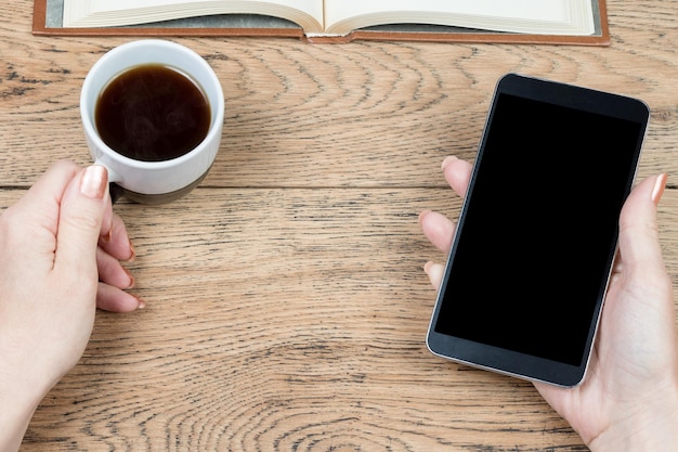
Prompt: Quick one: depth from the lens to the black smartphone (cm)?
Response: Estimated at 67.4 cm.

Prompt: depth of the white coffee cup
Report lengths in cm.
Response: About 62.4 cm from the camera.

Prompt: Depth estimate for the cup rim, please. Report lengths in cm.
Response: Somewhere near 64.7 cm.

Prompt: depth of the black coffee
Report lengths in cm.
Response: The black coffee sits about 66.1 cm away.

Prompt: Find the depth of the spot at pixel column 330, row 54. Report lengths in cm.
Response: About 72.8 cm.

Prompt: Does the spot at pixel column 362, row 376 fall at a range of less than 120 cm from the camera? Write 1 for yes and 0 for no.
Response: 1

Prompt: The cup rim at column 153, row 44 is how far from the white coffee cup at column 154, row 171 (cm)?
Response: Roughly 7.3 cm in a straight line.

